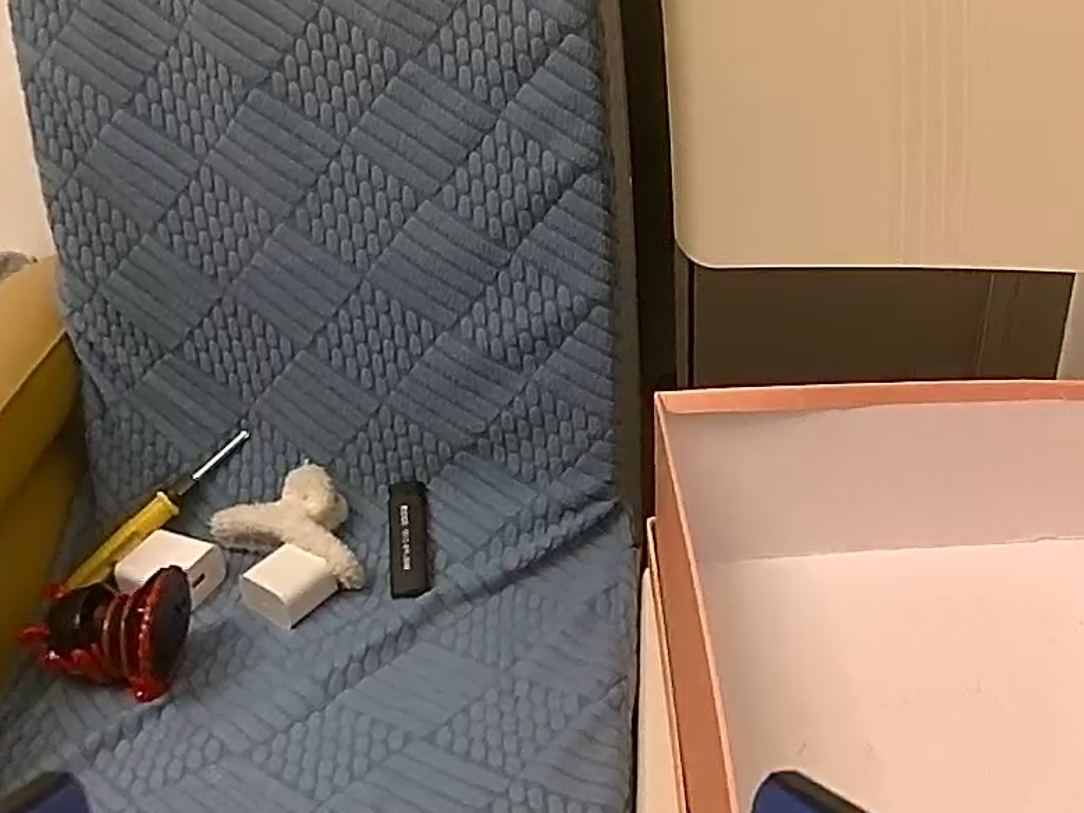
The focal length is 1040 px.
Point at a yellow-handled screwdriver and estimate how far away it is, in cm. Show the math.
Location: (145, 519)
Edges: (69, 588), (246, 431)
Apparent size = sqrt((246 - 69)^2 + (588 - 431)^2) = 237 px
True size ≈ 15.4 cm
Depth = focal length * true size / apparent size = 1040 * 15.4 / 237 = 67.6 cm
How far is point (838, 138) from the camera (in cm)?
48.2
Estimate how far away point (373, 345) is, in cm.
61.2
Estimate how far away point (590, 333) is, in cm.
57.5
